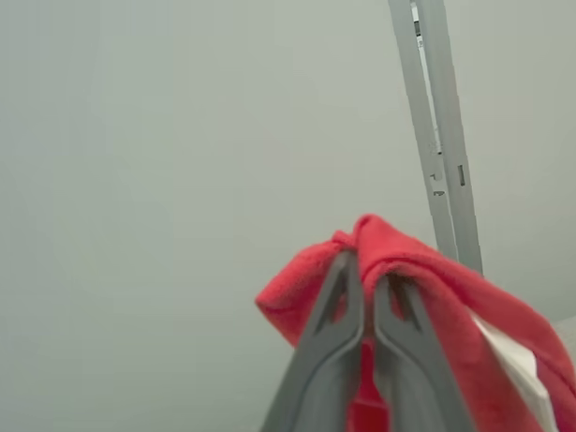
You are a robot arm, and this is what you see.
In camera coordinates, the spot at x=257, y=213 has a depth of 69 cm.
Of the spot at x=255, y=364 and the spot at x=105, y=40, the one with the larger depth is the spot at x=255, y=364.
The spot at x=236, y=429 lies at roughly 79 cm from the camera.
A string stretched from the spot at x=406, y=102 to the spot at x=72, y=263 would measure 53 cm.
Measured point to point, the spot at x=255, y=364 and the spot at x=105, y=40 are 52 cm apart.
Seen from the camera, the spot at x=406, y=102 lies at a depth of 67 cm.
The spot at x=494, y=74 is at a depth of 67 cm.
